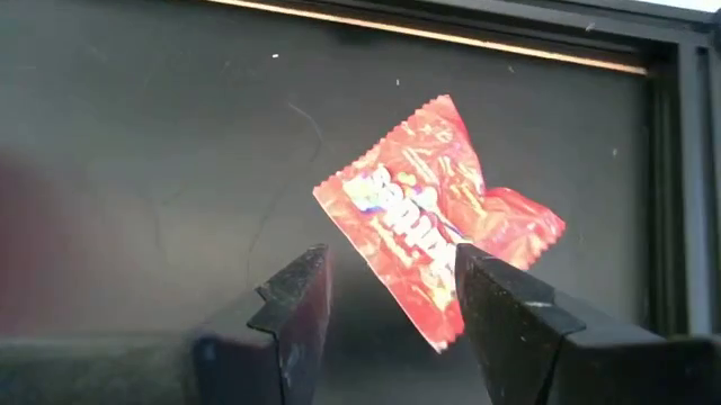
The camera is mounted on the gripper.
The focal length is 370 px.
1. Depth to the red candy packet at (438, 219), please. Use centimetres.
15.5 cm
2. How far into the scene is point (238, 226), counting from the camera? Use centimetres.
16.2 cm
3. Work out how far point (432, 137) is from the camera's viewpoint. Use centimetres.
16.4 cm
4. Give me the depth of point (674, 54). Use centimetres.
17.2 cm
